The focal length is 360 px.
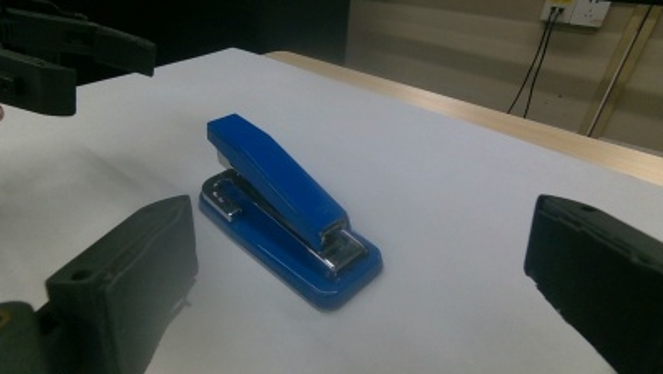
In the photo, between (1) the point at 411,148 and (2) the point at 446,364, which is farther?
(1) the point at 411,148

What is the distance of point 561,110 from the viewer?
50.24 inches

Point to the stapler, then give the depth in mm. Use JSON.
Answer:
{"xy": [287, 206], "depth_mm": 192}

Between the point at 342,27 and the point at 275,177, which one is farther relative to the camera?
the point at 342,27

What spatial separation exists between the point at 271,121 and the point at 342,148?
9.0 cm

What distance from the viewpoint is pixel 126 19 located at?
0.760 meters

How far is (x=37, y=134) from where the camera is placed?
1.118ft

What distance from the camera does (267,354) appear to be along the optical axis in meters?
0.166

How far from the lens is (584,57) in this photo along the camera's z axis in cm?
116.6

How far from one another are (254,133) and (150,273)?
16.6 cm

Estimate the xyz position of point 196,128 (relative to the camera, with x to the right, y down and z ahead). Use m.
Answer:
(-0.133, -0.058, 0.353)

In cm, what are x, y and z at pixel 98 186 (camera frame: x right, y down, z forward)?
(-17.8, -0.1, 27.2)

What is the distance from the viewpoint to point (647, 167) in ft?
1.102

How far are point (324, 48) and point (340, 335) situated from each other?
119.7 centimetres

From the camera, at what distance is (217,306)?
0.611 ft

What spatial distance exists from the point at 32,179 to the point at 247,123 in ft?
0.628

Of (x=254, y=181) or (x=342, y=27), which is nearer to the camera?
(x=254, y=181)

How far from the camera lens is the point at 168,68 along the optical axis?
0.508m
